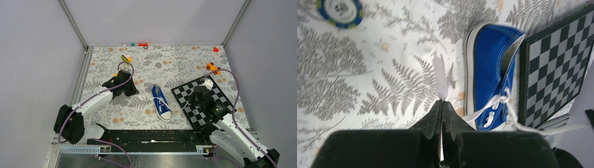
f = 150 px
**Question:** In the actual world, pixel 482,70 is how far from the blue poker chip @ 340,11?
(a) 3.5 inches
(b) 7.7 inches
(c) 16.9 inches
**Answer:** (b) 7.7 inches

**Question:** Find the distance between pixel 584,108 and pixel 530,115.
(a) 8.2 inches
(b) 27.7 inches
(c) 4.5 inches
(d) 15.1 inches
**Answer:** (d) 15.1 inches

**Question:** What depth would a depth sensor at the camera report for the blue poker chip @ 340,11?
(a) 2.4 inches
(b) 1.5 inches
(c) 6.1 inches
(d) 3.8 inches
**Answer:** (c) 6.1 inches

